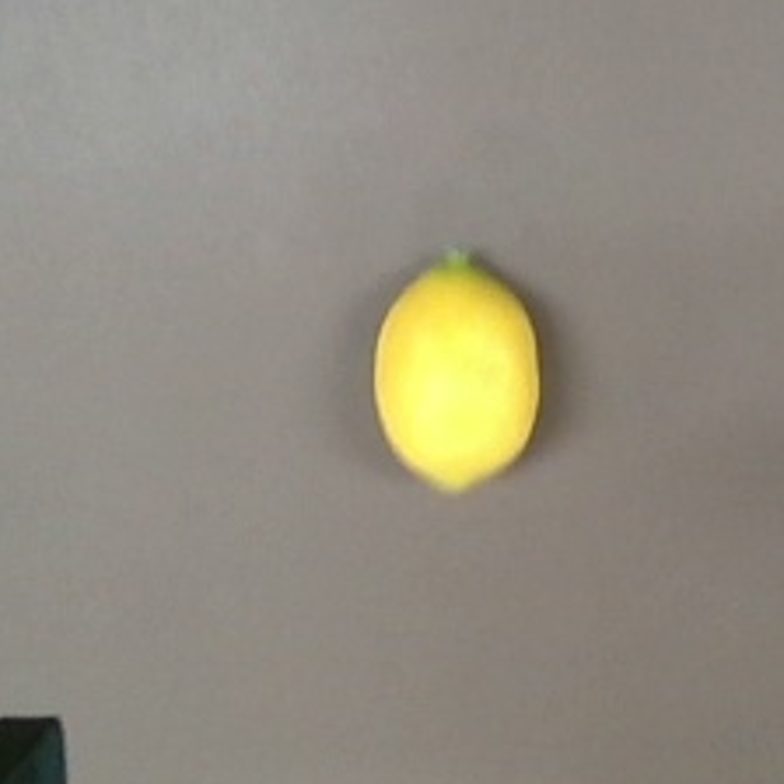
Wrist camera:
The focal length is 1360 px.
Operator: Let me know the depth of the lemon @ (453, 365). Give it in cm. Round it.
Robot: 52 centimeters
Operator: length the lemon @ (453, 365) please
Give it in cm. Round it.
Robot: 9 centimeters
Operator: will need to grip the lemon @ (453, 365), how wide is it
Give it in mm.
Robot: 63 millimeters
